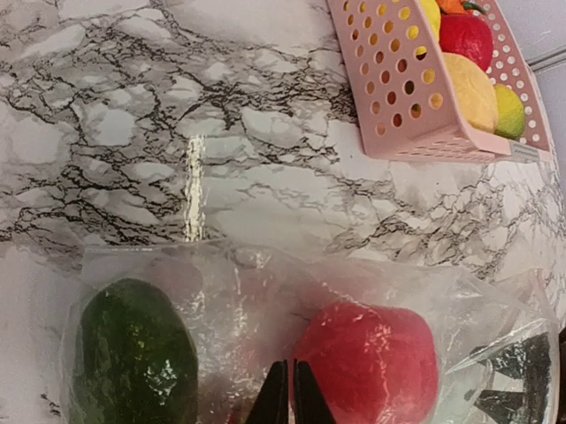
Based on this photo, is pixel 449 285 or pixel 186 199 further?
pixel 449 285

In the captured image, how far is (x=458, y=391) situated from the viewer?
0.219 m

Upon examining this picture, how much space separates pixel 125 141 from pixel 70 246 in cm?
5.9

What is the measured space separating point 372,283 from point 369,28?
0.171 metres

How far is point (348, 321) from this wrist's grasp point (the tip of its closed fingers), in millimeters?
34

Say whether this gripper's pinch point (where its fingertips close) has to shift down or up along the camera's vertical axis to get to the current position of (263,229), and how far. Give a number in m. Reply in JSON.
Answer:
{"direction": "up", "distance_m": 0.047}

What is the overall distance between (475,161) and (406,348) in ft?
0.724

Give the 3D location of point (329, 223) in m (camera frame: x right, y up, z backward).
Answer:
(0.025, -0.004, -0.182)

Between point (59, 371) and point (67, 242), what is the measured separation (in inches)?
2.61

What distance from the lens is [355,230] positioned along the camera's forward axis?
19.0cm

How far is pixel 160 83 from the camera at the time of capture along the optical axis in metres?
0.144

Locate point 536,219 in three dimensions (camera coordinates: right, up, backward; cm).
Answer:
(39.5, -0.2, -36.3)

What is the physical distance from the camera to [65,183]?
4.65 inches

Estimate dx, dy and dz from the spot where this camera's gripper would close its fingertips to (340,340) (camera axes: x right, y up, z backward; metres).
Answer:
(0.020, 0.005, -0.018)

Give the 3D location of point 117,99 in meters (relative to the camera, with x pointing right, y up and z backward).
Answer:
(-0.091, 0.063, -0.133)

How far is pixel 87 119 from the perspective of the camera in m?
0.125

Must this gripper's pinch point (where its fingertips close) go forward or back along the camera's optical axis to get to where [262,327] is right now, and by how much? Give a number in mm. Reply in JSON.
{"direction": "forward", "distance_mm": 63}

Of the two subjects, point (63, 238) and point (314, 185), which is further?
point (314, 185)

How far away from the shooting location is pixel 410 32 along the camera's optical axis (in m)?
0.138

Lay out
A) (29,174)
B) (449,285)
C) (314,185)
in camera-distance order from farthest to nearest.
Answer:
(449,285) → (314,185) → (29,174)

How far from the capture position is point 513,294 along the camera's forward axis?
295 mm

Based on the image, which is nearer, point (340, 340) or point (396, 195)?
point (340, 340)

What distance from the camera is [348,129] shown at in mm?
197

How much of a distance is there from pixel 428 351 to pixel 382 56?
171 mm

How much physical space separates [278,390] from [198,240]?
93mm

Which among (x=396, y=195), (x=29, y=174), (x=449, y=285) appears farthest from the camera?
(x=449, y=285)

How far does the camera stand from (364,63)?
0.585ft
